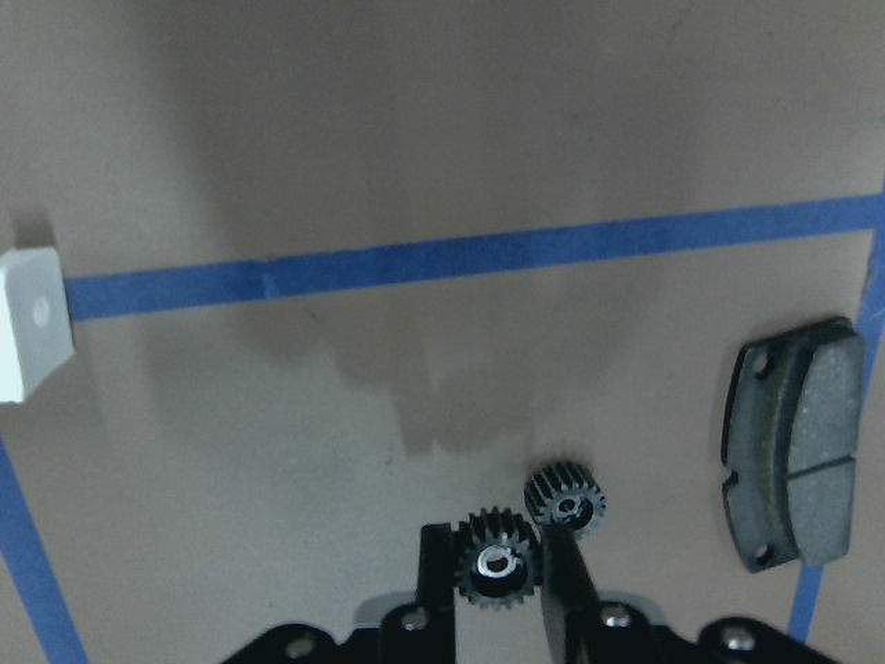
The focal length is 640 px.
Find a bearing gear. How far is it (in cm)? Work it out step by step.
Location: (495, 570)
Opposite edges: (458, 558), (538, 558)
Apparent size = 538 − 458 = 80 px
Actual size ≈ 1.8 cm
Distance = focal length × actual size / apparent size = 640 × 1.8 / 80 = 14.4 cm
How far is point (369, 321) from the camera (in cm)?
16.0
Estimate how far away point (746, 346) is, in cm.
18.6
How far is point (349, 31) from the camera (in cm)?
13.4
